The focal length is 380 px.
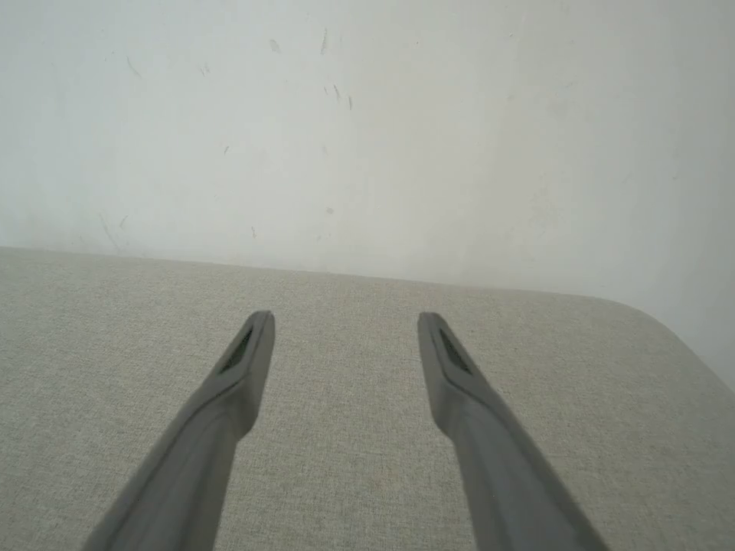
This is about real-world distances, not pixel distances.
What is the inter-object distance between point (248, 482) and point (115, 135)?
0.55 metres

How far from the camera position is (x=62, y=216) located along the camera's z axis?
61.3 cm

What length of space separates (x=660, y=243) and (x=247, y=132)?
2.015 feet

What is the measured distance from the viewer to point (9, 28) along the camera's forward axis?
18.29 inches

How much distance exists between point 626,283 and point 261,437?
591 millimetres

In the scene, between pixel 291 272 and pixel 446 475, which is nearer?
pixel 446 475

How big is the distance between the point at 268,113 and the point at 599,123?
0.43 meters

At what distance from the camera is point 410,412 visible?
28.7 cm

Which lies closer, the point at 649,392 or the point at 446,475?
the point at 446,475

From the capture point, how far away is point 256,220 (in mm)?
591

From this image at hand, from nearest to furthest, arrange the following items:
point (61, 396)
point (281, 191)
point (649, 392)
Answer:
point (61, 396) → point (649, 392) → point (281, 191)

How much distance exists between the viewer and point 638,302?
2.008ft

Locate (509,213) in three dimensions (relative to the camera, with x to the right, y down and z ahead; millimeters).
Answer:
(202, -90, 556)

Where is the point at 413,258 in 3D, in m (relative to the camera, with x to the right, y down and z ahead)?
(0.070, -0.027, 0.603)

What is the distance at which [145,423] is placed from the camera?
0.840ft

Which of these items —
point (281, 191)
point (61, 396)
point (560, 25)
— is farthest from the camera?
point (281, 191)

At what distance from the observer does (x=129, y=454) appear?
0.772ft

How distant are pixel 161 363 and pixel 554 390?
33.0cm

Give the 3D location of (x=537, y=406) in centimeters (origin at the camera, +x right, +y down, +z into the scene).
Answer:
(13.4, 10.4, 30.6)

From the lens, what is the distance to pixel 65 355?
303 millimetres

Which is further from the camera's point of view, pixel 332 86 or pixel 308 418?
pixel 332 86

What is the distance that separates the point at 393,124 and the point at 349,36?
11.7 cm

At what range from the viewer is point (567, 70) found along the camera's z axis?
1.504 ft
